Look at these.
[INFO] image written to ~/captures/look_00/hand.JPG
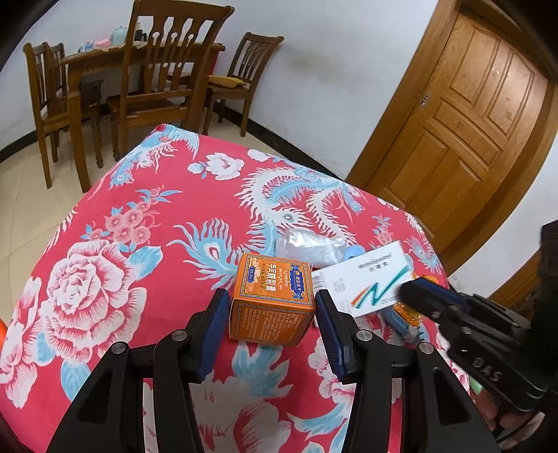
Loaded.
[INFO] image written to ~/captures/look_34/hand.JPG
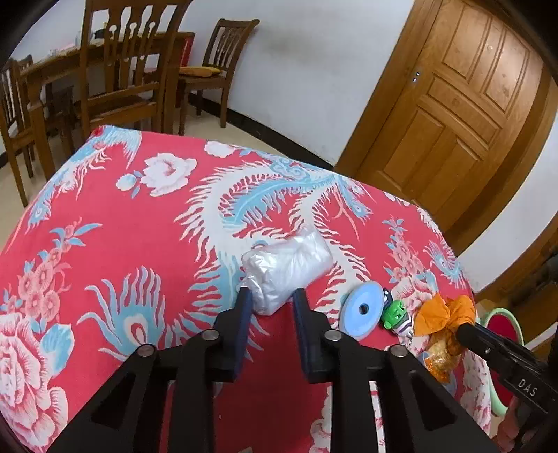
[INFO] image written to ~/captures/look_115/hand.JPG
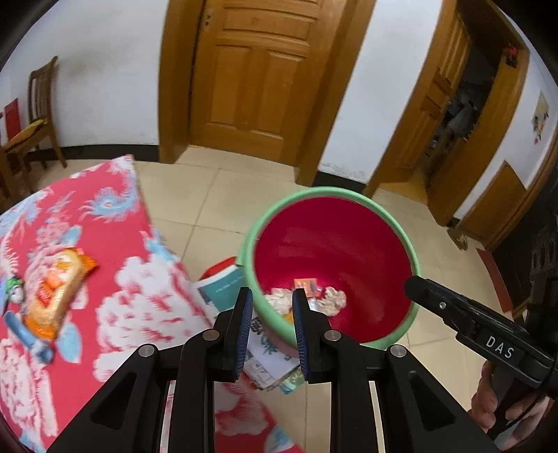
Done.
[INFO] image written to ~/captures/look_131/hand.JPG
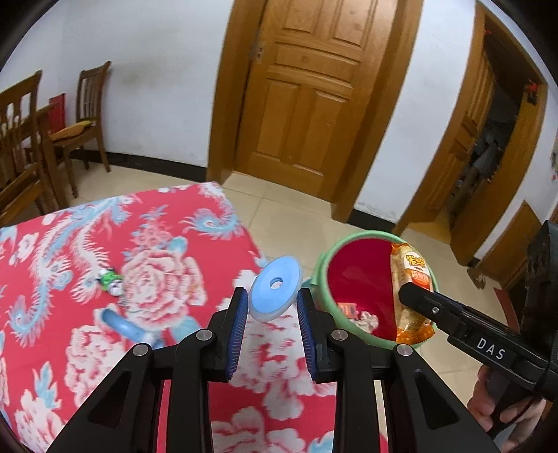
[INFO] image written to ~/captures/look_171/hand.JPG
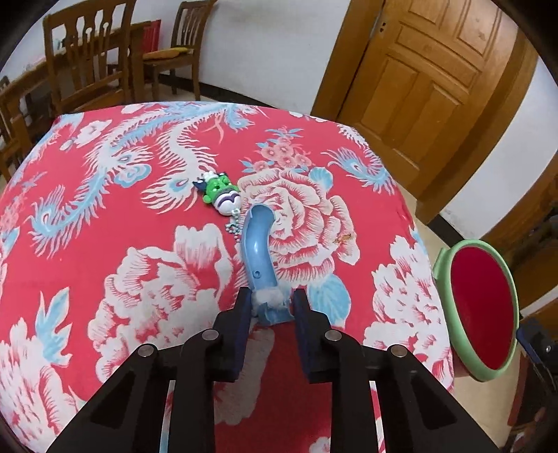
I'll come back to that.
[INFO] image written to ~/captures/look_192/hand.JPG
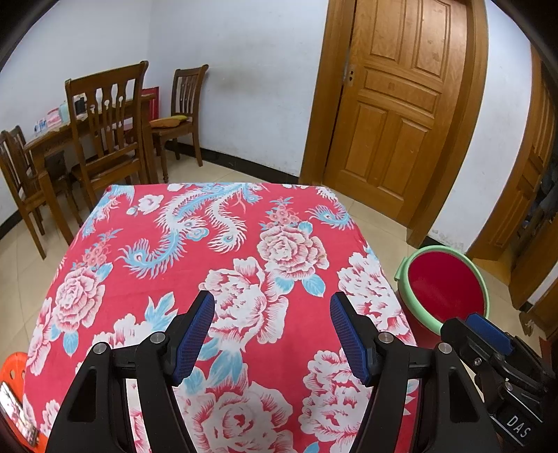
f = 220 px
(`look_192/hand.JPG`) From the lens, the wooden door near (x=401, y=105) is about 1024mm away.
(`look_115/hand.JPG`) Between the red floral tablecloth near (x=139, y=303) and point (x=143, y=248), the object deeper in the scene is point (x=143, y=248).
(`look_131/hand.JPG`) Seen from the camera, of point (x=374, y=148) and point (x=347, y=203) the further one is point (x=347, y=203).
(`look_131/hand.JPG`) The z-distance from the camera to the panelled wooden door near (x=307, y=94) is 1125mm.
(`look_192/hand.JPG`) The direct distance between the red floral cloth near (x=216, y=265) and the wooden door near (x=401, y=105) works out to 1481mm.
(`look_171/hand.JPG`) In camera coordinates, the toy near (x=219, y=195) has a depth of 151mm.
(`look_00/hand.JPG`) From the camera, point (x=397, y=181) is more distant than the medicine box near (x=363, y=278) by 1185mm.
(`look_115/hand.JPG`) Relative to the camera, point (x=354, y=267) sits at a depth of 410mm.
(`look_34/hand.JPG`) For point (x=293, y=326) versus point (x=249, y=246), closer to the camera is point (x=293, y=326).
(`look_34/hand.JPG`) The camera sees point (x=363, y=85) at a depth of 884mm.
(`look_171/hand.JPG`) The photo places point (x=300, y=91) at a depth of 1076mm.
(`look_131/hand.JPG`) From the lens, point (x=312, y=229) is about 1282mm away.
